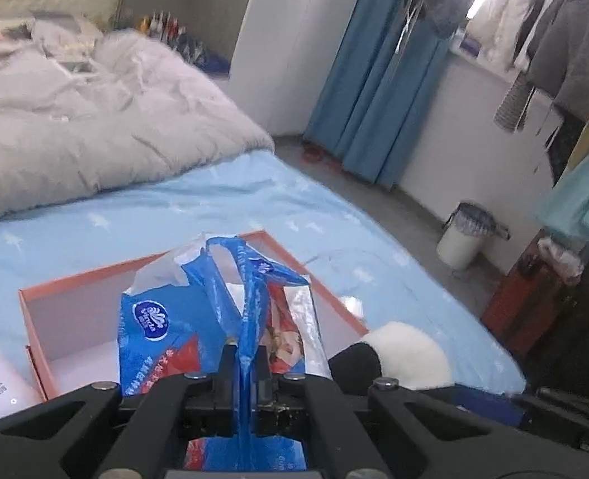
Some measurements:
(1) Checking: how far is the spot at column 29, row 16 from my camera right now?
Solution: approx. 128.4 cm
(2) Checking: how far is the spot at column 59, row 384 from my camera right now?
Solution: approx. 37.5 cm
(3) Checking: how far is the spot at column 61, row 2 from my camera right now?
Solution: approx. 135.7 cm
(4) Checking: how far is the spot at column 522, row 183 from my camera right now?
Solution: approx. 187.3 cm
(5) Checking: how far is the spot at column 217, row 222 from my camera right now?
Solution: approx. 69.5 cm
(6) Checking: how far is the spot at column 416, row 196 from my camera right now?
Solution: approx. 233.1 cm
